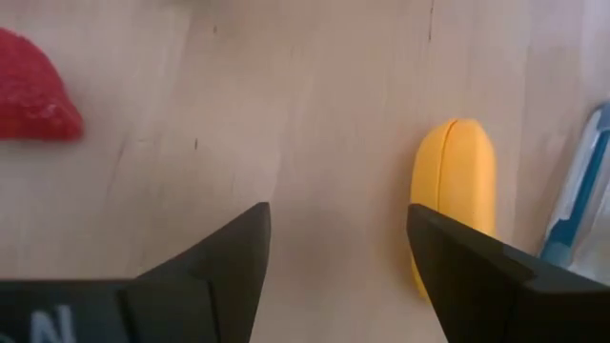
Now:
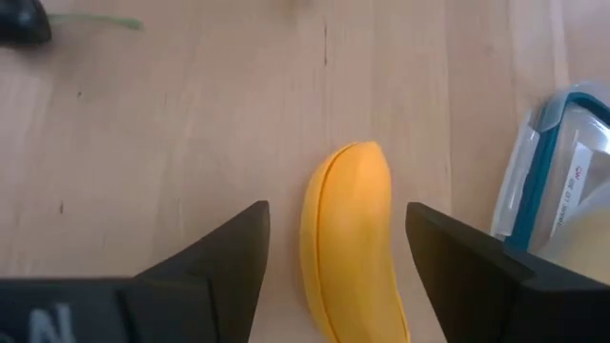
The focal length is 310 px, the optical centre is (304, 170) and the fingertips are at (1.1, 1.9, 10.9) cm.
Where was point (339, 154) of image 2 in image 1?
[450, 128]
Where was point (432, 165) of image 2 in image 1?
[507, 150]
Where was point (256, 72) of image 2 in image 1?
[370, 39]
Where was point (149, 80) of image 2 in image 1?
[277, 31]
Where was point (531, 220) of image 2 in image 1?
[582, 208]
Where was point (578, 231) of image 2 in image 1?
out of view
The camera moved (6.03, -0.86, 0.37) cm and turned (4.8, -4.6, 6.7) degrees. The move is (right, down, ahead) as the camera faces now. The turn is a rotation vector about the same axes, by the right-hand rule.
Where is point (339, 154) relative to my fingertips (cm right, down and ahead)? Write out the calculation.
Same point in image 1: (450, 128)
Lens distortion: small
With the camera's turn undone = (450, 128) rotated by (-4.8, 4.6, -6.7) degrees = (475, 134)
Parallax in x = 475 - 339 = 136 px
Pixels from centre = 475 - 304 = 171 px
Depth = (focal length * move right - pixels from centre * move ahead) / parallax = (310 * 6.03 - 171 * 0.37) / 136 = (1869.3 - 63.27) / 136 = 1806.03 / 136 = 13.3 cm
Right of the camera = (x - centre x) * depth / focal length = (339 - 304) * 13.3 / 310 = 1.5 cm
Down from the camera = (y - centre y) * depth / focal length = (154 - 170) * 13.3 / 310 = -0.7 cm
From the fingertips = (right, down, depth) - fingertips = (1.5, -0.7, 13.3) - (1.1, 1.9, 10.9) = (0.4, -2.6, 2.4) cm
Between the fingers? no
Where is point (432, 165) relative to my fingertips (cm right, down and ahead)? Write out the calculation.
Same point in image 1: (507, 150)
Lens distortion: small
With the camera's turn undone = (507, 150) rotated by (-4.8, 4.6, -6.7) degrees = (541, 149)
Parallax in x = 541 - 432 = 109 px
Pixels from centre = 541 - 304 = 237 px
Depth = (focal length * move right - pixels from centre * move ahead) / parallax = (310 * 6.03 - 237 * 0.37) / 109 = (1869.3 - 87.69) / 109 = 1781.61 / 109 = 16.3 cm
Right of the camera = (x - centre x) * depth / focal length = (432 - 304) * 16.3 / 310 = 6.7 cm
Down from the camera = (y - centre y) * depth / focal length = (165 - 170) * 16.3 / 310 = -0.3 cm
From the fingertips = (right, down, depth) - fingertips = (6.7, -0.3, 16.3) - (1.1, 1.9, 10.9) = (5.6, -2.2, 5.4) cm
Between the fingers? no
